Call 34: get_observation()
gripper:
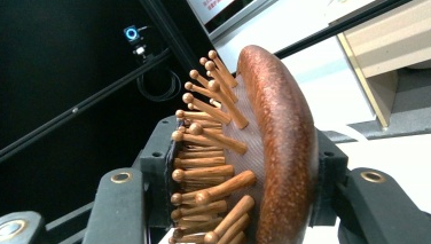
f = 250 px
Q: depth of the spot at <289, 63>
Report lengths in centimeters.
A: Roughly 148.0 cm.
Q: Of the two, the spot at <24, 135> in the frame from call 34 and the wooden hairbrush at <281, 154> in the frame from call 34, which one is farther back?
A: The spot at <24, 135> in the frame from call 34.
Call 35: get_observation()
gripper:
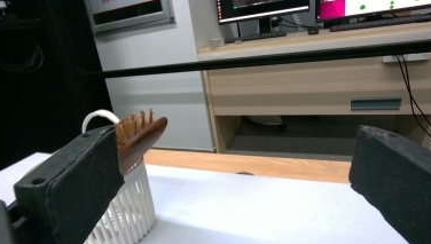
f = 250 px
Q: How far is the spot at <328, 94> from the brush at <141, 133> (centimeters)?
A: Roughly 127.5 cm.
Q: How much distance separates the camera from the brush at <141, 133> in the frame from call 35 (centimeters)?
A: Roughly 23.7 cm.
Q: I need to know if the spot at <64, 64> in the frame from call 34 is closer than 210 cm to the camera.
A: Yes.
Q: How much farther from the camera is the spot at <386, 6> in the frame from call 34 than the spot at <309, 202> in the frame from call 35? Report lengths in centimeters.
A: 49.4 cm.
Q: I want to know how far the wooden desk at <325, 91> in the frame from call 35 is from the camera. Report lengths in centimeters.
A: Roughly 131.2 cm.
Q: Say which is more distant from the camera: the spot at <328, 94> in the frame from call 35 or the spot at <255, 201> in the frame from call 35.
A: The spot at <328, 94> in the frame from call 35.
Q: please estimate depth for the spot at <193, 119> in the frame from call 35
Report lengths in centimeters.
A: Roughly 163.9 cm.
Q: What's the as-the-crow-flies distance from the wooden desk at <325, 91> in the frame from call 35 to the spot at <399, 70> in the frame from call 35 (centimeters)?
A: Roughly 32.7 cm.
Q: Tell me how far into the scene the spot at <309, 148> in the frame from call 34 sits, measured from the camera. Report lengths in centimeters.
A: Roughly 6.6 cm.
